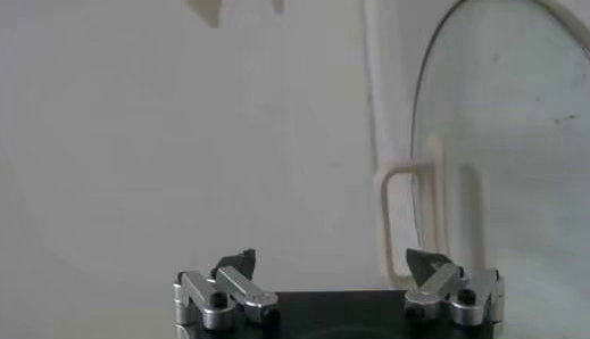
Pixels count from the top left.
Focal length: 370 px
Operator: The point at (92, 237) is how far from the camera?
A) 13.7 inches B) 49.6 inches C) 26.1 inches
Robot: C
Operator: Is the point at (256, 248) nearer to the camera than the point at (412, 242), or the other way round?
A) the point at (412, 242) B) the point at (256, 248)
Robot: A
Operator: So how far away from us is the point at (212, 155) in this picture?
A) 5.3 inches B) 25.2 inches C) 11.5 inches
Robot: B
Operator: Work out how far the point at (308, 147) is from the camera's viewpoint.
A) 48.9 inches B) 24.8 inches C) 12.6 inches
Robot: B
